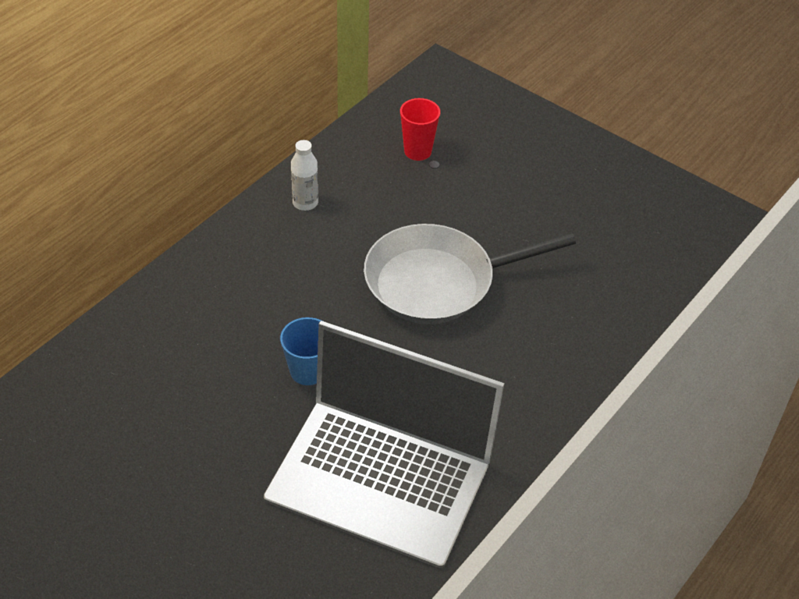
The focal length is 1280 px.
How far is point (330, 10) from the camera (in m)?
3.066
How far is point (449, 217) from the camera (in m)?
2.546
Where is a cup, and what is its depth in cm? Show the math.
Pixel: (419, 127)
Endpoints: (420, 98), (420, 160)
Span in pixels = 160 - 98 = 62 px
Actual span ≈ 12.6 cm
Distance = focal length × actual span / span in pixels = 1280 × 12.6 / 62 = 260.1 cm
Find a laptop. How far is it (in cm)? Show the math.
Pixel: (390, 446)
Endpoints: (355, 536), (417, 354)
Span in pixels = √((417 - 355)² + (536 - 354)²) = 192 px
Actual span ≈ 30.7 cm
Distance = focal length × actual span / span in pixels = 1280 × 30.7 / 192 = 204.7 cm
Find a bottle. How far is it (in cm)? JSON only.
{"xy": [304, 177], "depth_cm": 247.9}
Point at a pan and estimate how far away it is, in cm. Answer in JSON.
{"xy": [437, 271], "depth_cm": 244.3}
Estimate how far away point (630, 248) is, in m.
2.505
